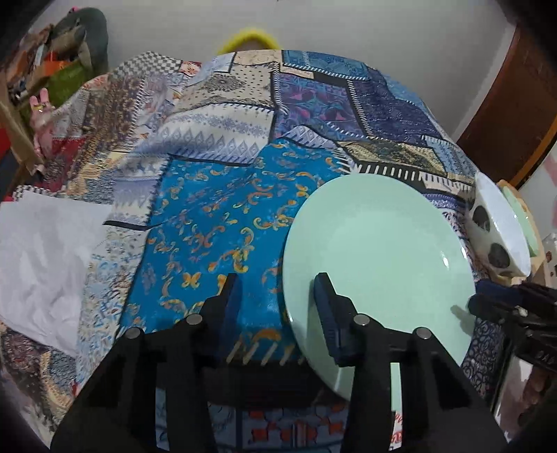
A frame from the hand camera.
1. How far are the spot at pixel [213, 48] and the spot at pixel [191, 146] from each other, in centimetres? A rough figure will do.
Approximately 110 centimetres
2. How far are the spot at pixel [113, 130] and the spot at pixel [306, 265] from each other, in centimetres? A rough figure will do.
Approximately 62 centimetres
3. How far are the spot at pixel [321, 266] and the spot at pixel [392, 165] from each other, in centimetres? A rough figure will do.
Approximately 16 centimetres
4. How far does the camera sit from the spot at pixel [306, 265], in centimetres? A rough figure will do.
Approximately 12 centimetres
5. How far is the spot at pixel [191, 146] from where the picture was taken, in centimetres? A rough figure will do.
Approximately 28 centimetres
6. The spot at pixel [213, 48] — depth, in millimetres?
Approximately 875 millimetres
